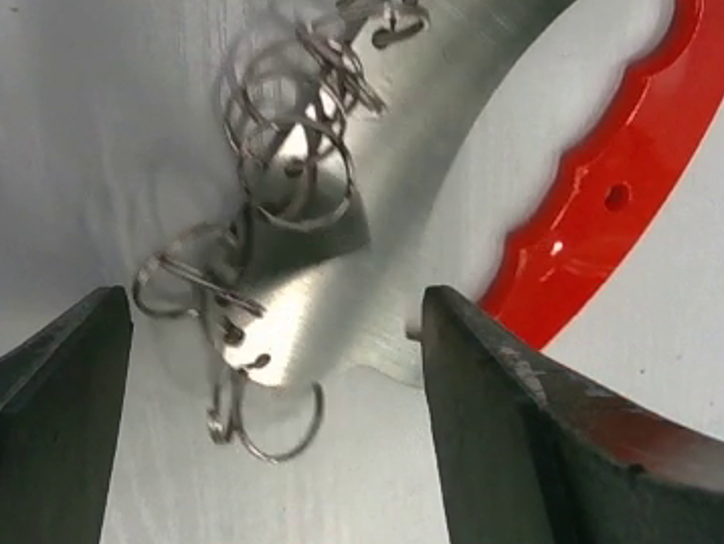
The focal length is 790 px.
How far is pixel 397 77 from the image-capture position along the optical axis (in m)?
0.156

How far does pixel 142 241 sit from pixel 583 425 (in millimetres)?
91

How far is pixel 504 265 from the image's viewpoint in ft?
0.606

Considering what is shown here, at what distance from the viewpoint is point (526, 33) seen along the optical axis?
0.542 ft

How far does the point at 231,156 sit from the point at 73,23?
3.8 centimetres

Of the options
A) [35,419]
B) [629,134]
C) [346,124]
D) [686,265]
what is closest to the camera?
[35,419]

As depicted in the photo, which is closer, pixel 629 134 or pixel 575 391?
pixel 575 391

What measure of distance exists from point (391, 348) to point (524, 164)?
5.0cm

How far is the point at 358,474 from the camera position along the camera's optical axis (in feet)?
0.623

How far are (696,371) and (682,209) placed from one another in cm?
5.0

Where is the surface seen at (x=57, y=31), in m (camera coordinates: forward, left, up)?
(0.126, 0.052, 0.041)

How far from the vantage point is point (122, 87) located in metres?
0.134

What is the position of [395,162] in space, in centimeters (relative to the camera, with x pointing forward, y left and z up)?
(16.3, -0.7, 2.3)

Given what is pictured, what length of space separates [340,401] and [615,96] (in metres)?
0.092

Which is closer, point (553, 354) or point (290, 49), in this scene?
point (290, 49)

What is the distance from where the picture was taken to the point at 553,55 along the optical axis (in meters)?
0.170

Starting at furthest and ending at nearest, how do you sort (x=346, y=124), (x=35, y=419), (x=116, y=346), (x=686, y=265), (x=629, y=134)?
(x=686, y=265) > (x=629, y=134) > (x=346, y=124) > (x=116, y=346) > (x=35, y=419)

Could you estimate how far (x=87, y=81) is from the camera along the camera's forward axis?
132mm

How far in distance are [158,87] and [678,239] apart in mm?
136

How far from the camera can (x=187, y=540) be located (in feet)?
0.579

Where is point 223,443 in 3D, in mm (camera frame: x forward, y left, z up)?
(171, 30, -37)

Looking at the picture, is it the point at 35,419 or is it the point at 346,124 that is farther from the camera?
the point at 346,124

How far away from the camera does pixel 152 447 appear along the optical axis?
16.4cm
